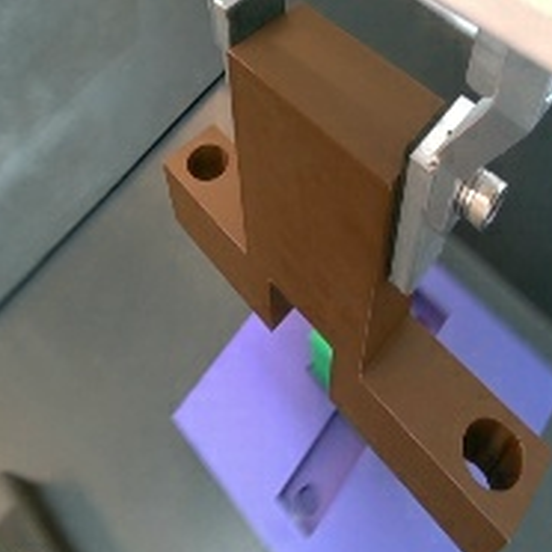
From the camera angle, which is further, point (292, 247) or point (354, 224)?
point (292, 247)

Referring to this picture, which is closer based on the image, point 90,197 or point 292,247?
point 292,247

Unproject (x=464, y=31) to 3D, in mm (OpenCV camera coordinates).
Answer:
(159, -155, 381)

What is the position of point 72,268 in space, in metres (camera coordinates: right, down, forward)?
(-0.220, -0.006, 0.515)

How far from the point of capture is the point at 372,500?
34.8 centimetres

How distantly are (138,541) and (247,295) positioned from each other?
281mm

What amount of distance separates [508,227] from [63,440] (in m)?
0.450

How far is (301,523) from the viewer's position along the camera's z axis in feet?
1.203

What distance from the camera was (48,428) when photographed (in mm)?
454

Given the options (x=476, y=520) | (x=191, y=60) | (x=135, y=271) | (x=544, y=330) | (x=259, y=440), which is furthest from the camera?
(x=191, y=60)

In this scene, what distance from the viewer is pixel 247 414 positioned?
0.382 m

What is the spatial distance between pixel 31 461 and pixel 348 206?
432 mm

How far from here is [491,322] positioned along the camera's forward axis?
0.387 m

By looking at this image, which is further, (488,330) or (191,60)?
(191,60)

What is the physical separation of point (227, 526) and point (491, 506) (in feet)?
1.003

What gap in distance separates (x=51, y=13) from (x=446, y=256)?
463mm

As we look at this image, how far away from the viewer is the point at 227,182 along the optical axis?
0.705ft

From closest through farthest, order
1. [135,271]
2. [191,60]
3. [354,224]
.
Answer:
[354,224]
[135,271]
[191,60]

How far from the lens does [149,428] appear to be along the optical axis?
443mm

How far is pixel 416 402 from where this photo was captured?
0.159 m

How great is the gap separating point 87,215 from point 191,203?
14.51 inches

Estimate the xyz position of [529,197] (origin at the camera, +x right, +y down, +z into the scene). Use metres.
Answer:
(0.227, -0.053, 0.399)

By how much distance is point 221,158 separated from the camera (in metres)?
0.228
